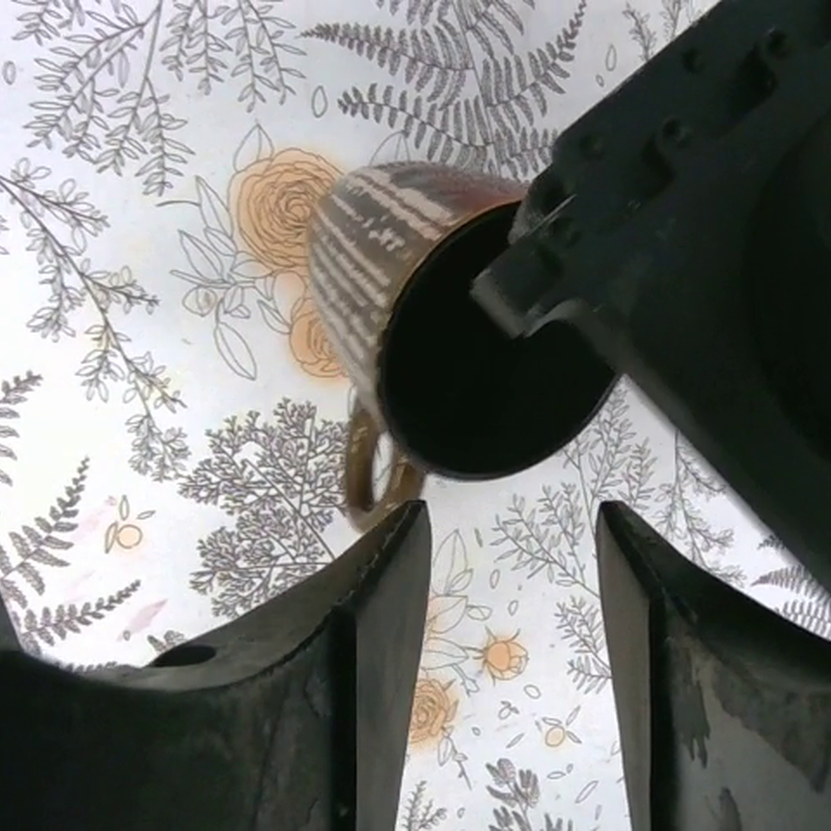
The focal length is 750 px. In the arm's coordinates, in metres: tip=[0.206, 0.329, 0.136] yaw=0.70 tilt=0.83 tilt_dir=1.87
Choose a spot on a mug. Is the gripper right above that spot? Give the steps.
Mug: pixel (480, 399)
Going straight down, the gripper lands at: (465, 488)
Gap right in the picture ~ 0.010 m
Gap up in the picture ~ 0.019 m
Picture right, in the arm's axes = (cos(yaw), sin(yaw)) = (cos(0.70), sin(0.70)) = (0.765, 0.644)
Picture up, in the arm's axes = (-sin(yaw), cos(yaw)) = (-0.644, 0.765)
Move = gap right * picture right + gap up * picture up = 0.010 * (0.765, 0.644) + 0.019 * (-0.644, 0.765) = (-0.005, 0.021) m
New position = tip + move = (0.206, 0.329) + (-0.005, 0.021) = (0.201, 0.350) m
Distance to move = sqrt((-0.005)**2 + 0.021**2) = 0.022 m
Lined up (within 0.02 m)? 0.022 >= 0.02, so no
